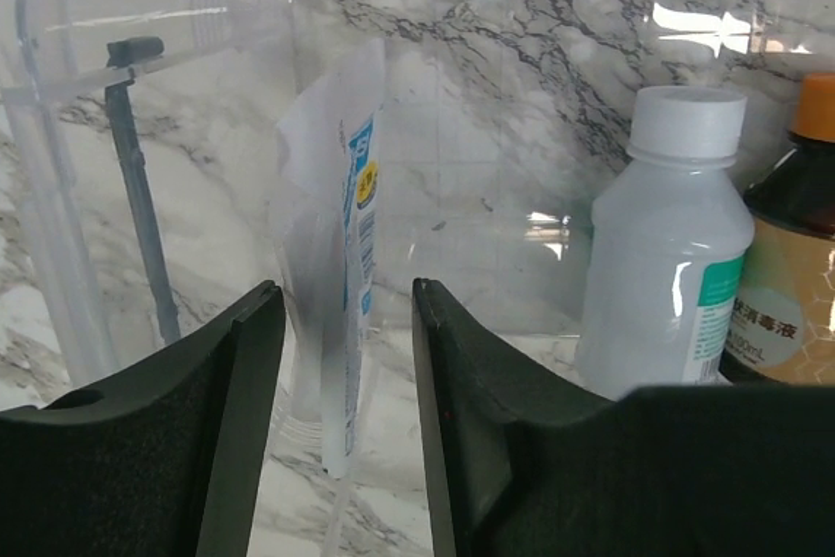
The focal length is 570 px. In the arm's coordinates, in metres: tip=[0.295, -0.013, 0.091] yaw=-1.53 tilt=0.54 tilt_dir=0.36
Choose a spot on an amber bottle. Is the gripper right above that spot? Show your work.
Amber bottle: at (792, 264)
Going straight down, the gripper lands at: (346, 291)
Offset right in the image ≈ 0.123 m
Offset up in the image ≈ 0.001 m
Image right, in the arm's axes = (cos(yaw), sin(yaw)) = (cos(-1.53), sin(-1.53)) = (0.041, -0.999)
Image up, in the arm's axes = (-sin(yaw), cos(yaw)) = (0.999, 0.041)
Move = offset right × image right + offset up × image up = 0.123 × (0.041, -0.999) + 0.001 × (0.999, 0.041) = (0.006, -0.123) m
Goal = tip + move = (0.295, -0.013) + (0.006, -0.123) = (0.301, -0.136) m
Length of the move = √(0.006² + (-0.123)²) = 0.123 m
Lined up (within 0.02 m)? 0.123 ≥ 0.02, so no
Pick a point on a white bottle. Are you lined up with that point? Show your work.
White bottle: at (668, 245)
Going straight down, the gripper lands at: (346, 291)
Offset right in the image ≈ 0.087 m
Offset up in the image ≈ 0.005 m
Image right, in the arm's axes = (cos(yaw), sin(yaw)) = (cos(-1.53), sin(-1.53)) = (0.041, -0.999)
Image up, in the arm's axes = (-sin(yaw), cos(yaw)) = (0.999, 0.041)
Move = offset right × image right + offset up × image up = 0.087 × (0.041, -0.999) + 0.005 × (0.999, 0.041) = (0.009, -0.087) m
Goal = tip + move = (0.295, -0.013) + (0.009, -0.087) = (0.304, -0.100) m
Length of the move = √(0.009² + (-0.087)²) = 0.087 m
Lined up (within 0.02 m)? 0.087 ≥ 0.02, so no
